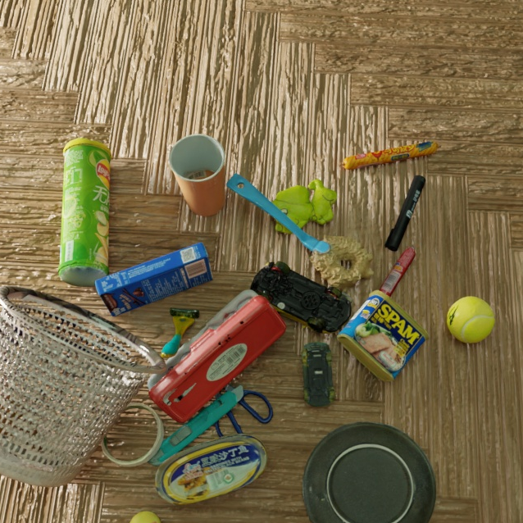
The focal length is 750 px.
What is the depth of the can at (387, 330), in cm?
104.2
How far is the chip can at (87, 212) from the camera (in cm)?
111.3
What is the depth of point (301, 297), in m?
1.06
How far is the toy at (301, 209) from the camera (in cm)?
114.3
